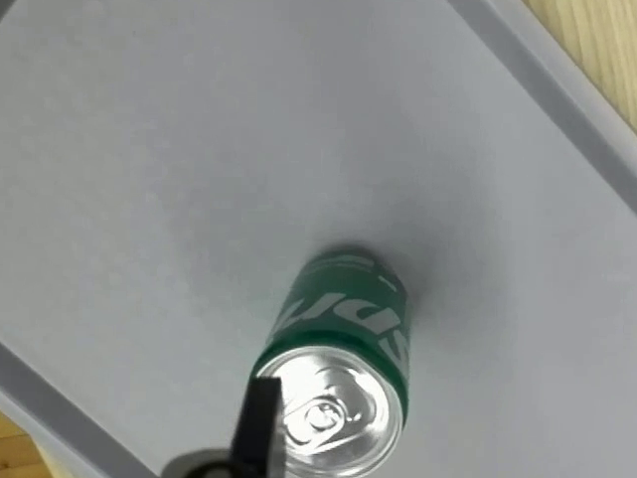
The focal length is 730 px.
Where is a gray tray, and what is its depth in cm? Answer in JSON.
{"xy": [140, 130], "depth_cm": 32.3}
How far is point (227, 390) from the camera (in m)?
0.37
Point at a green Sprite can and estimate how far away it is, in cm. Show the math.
Location: (334, 354)
Edge pixels: (258, 362), (408, 366)
Apparent size = sqrt((408 - 258)^2 + (366 - 362)^2) = 150 px
True size ≈ 5.2 cm
Distance from the camera = focal length * true size / apparent size = 730 * 5.2 / 150 = 25.3 cm
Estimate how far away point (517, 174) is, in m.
0.31
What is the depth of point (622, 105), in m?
0.30
